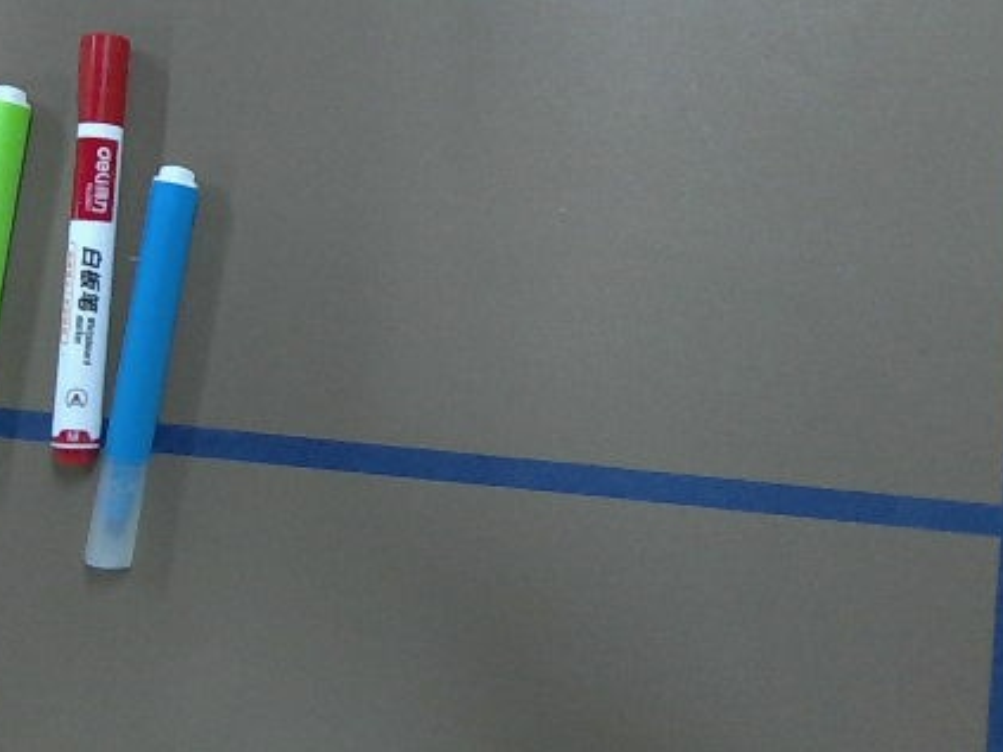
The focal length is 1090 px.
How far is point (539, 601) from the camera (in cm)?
35.7
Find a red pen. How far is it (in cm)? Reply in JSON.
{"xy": [105, 51], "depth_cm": 36.3}
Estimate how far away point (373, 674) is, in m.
0.36
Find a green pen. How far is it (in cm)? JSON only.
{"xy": [5, 107], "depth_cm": 36.6}
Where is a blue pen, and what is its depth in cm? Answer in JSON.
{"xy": [174, 190], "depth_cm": 36.0}
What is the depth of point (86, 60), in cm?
36.4
